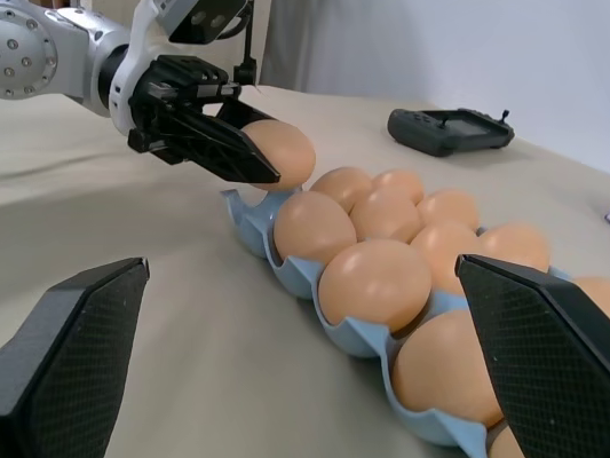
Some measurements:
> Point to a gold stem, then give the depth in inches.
I can't spot any gold stem.
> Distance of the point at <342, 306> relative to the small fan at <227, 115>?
I can't spot any small fan.
> Is an egg in the frame?
yes
